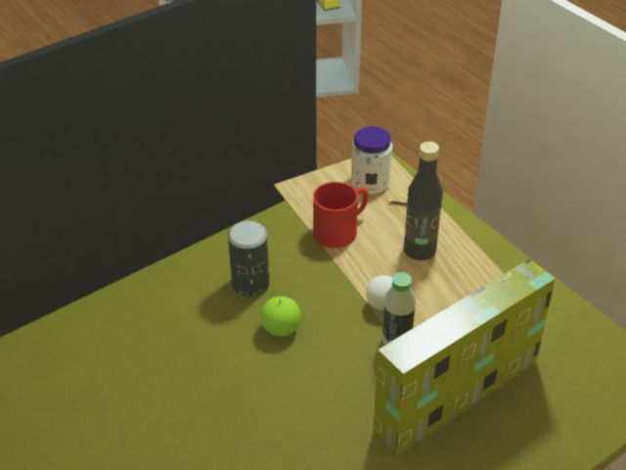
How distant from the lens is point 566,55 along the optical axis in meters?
1.906

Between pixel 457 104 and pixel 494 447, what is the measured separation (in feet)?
6.889

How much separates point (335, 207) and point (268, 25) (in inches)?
16.41

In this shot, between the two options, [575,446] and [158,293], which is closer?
[575,446]

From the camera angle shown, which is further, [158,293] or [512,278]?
[158,293]

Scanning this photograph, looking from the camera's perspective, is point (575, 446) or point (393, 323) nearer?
point (575, 446)

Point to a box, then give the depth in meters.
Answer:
[460, 355], 1.424 meters

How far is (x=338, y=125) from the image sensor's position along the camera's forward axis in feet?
10.962

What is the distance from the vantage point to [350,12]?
10.804 ft

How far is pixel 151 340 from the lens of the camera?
164.6 cm

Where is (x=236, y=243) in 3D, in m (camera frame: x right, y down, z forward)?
(-0.126, 0.014, 1.640)

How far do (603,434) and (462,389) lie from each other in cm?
22.8

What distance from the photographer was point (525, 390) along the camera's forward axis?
1.567m

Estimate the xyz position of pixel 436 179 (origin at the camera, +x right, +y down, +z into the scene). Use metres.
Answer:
(0.208, -0.093, 1.680)

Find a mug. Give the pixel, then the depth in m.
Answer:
(336, 222), 1.762 m

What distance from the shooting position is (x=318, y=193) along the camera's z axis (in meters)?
1.797

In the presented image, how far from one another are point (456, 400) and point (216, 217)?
34.71 inches

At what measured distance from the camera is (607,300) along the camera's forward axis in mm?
2103

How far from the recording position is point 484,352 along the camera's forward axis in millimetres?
1469
